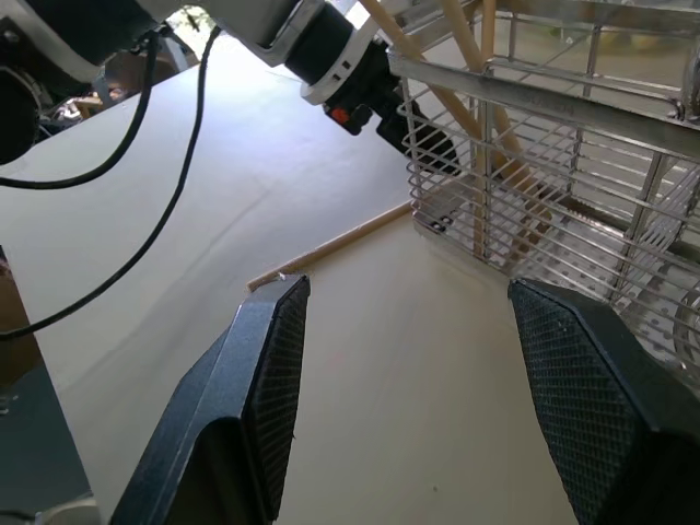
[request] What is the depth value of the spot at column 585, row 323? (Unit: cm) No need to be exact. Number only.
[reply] 7
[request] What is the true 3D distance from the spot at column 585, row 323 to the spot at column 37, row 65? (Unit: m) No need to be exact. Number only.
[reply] 0.30
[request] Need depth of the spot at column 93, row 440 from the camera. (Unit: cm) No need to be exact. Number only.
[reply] 27
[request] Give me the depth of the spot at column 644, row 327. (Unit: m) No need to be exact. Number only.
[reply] 0.22
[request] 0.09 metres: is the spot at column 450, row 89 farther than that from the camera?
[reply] Yes.
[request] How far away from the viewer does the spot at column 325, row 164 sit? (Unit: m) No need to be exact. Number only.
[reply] 0.43
